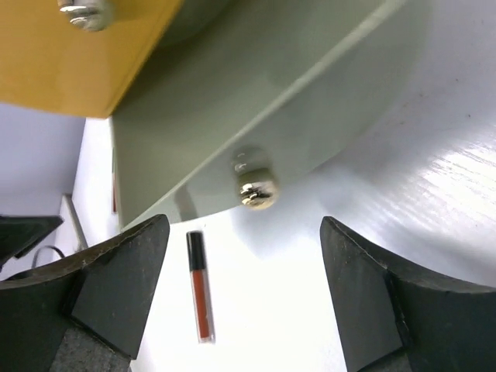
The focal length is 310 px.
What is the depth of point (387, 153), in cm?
17.0
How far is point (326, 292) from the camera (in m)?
0.20
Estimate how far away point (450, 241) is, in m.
0.14
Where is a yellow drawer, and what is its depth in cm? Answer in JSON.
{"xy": [59, 67], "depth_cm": 18.2}
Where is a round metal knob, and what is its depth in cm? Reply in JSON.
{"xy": [259, 189], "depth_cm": 15.6}
